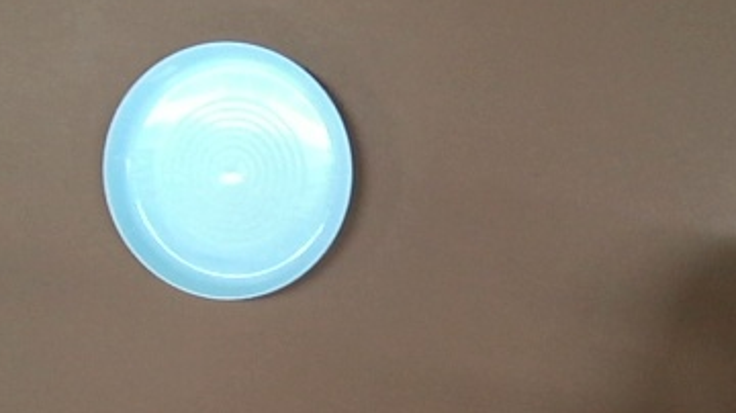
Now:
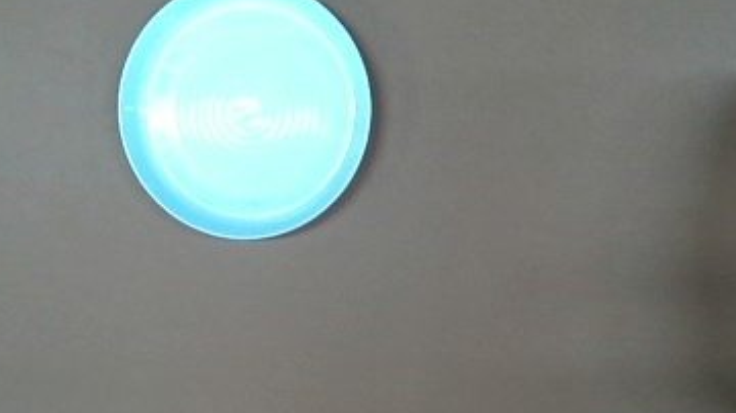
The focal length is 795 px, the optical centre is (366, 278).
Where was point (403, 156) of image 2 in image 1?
[373, 246]
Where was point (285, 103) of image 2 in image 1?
[268, 172]
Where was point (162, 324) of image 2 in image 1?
[110, 358]
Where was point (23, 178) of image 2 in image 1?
[3, 191]
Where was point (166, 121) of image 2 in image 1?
[150, 166]
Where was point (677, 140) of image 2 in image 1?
[643, 286]
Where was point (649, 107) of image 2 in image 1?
[622, 248]
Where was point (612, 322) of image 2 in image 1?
out of view
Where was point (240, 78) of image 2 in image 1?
[229, 139]
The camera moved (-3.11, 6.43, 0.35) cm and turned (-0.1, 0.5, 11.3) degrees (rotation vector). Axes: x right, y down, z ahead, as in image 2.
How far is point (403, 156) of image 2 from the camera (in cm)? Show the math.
In image 1: (373, 246)
Lens distortion: small
Without the rotation = (373, 246) rotated by (0.1, -0.5, -11.3) degrees = (360, 245)
Disparity in y = 245 - 156 = 89 px
Pixels from centre = 245 - 278 = -33 px
Depth = (focal length * move down - pixels from centre * move ahead) / disparity = (795 * 6.43 - (-33) * 0.35) / 89 = (5111.85 - (-11.55)) / 89 = 5123.4 / 89 = 57.6 cm
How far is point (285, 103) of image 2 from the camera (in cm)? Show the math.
In image 1: (268, 172)
Lens distortion: small
Without the rotation = (268, 172) rotated by (0.1, -0.5, -11.3) degrees = (242, 192)
Disparity in y = 192 - 103 = 89 px
Pixels from centre = 192 - 278 = -86 px
Depth = (focal length * move down - pixels from centre * move ahead) / disparity = (795 * 6.43 - (-86) * 0.35) / 89 = (5111.85 - (-30.1)) / 89 = 5141.95 / 89 = 57.8 cm
